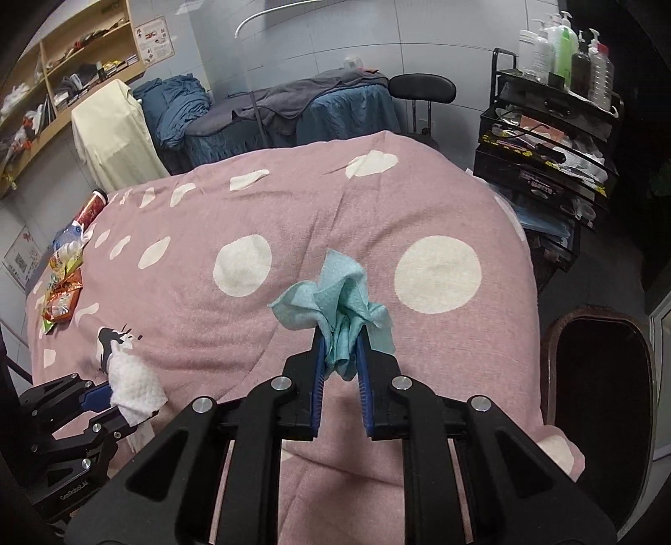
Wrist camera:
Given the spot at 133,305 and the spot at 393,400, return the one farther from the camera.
spot at 133,305
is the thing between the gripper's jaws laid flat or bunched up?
bunched up
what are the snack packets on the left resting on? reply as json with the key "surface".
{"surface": "pink blanket"}
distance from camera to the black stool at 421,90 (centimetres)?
86.5
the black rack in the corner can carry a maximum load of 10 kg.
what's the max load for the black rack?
10 kg
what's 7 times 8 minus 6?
7 times 8 minus 6 is 50.
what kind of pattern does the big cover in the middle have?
white polka dots
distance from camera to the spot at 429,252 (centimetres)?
19.7
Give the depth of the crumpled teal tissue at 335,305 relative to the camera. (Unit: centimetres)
10.9
